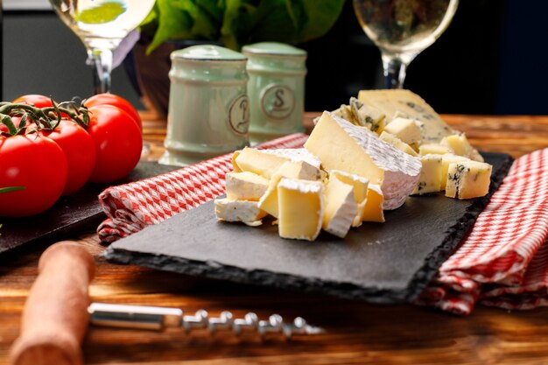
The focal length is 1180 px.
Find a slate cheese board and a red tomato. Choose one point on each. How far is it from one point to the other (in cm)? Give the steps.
Slate cheese board: pixel (324, 258), depth ≈ 55.0 cm
Red tomato: pixel (114, 143), depth ≈ 73.5 cm
Difference across the image ≈ 13.7 cm
Depth difference = 73.5 - 55.0 = 18.5 cm
Distance = sqrt(difference across the image^2 + depth difference^2) = sqrt(13.7^2 + 18.5^2) = 23.0 cm
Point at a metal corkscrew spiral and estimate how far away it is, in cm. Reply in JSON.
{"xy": [194, 320], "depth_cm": 50.8}
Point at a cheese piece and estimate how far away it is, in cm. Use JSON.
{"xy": [364, 157], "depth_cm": 63.3}
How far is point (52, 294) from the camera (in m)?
0.488
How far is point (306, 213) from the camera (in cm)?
57.2
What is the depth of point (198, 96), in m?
0.805
